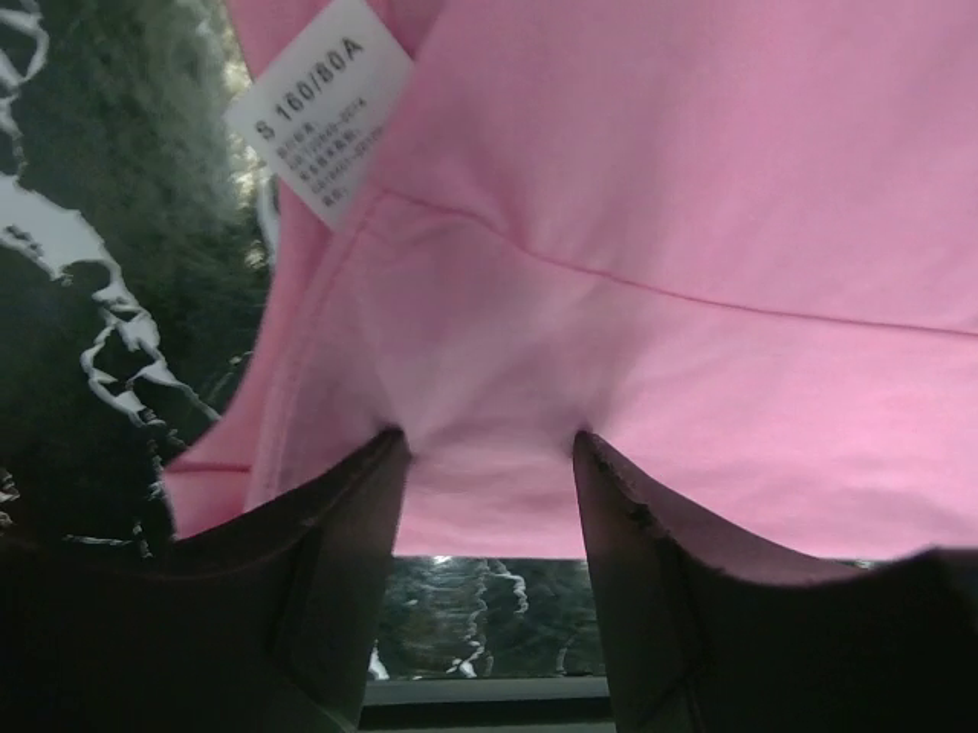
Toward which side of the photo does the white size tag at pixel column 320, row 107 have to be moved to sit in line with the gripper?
Right.

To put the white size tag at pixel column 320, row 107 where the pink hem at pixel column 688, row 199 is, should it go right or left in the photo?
Right.

